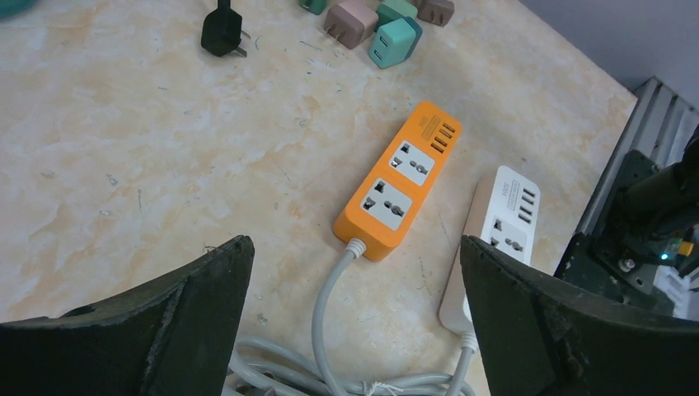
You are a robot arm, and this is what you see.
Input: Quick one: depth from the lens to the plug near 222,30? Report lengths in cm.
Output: approximately 30.1 cm
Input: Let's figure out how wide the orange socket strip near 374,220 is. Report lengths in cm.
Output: approximately 4.8 cm
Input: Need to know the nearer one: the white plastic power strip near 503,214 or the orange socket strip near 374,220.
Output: the orange socket strip
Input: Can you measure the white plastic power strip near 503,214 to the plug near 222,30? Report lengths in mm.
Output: approximately 287 mm
